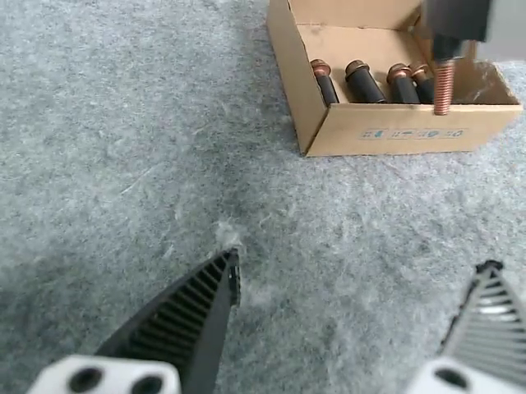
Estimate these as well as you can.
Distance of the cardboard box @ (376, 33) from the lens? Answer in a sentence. The z-distance from the camera to the cardboard box @ (376, 33) is 363 millimeters.
